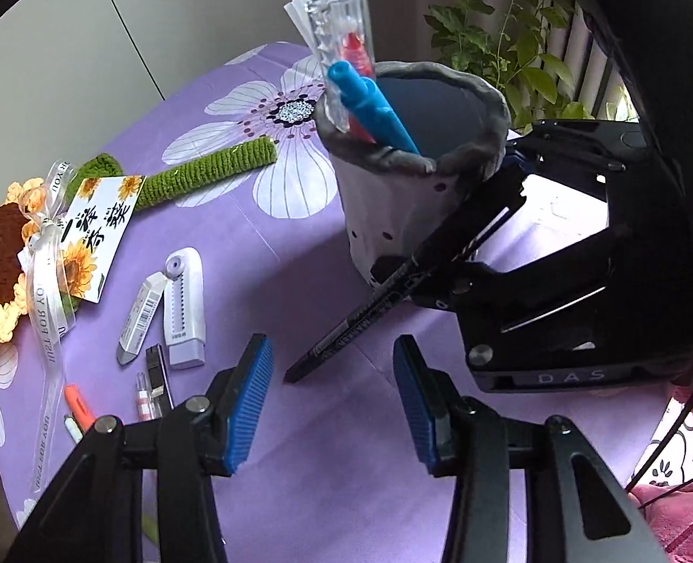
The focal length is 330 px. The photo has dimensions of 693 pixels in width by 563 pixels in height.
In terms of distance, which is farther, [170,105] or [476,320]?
[170,105]

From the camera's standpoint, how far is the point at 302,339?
0.563 feet

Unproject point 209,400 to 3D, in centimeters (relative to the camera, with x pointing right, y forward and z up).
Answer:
(-4.1, 8.8, -3.7)

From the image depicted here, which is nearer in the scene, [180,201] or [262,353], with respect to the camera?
[262,353]

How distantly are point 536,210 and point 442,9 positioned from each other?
394 millimetres

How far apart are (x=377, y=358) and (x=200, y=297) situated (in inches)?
4.41

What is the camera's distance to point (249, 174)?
0.786ft

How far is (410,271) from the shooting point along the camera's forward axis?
0.11 m

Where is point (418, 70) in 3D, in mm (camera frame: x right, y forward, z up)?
(32, 116, 90)

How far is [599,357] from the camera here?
0.07 meters

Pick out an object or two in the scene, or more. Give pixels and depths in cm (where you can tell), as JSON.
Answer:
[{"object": "black marker", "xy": [363, 312]}, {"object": "orange pen", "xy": [80, 404], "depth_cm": 15.5}, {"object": "white eraser", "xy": [140, 306], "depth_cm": 17.2}, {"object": "cup", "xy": [405, 211], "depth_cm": 10.5}, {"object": "correction tape", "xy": [185, 306], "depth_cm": 17.4}]

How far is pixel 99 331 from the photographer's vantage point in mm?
191

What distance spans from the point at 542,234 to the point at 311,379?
0.16 m

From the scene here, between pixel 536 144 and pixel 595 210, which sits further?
pixel 595 210

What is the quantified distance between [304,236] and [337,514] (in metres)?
0.16

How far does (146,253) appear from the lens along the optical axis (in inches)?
8.57

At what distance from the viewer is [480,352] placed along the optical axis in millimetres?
87

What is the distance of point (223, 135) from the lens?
26.8 cm
